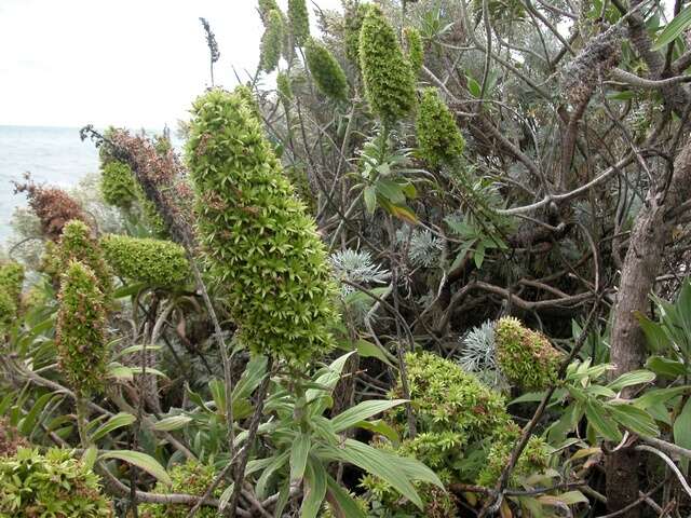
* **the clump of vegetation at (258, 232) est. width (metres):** 0.095
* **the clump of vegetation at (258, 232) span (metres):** 0.248
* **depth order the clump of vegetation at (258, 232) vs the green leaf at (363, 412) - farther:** green leaf
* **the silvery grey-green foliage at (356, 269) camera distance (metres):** 1.198
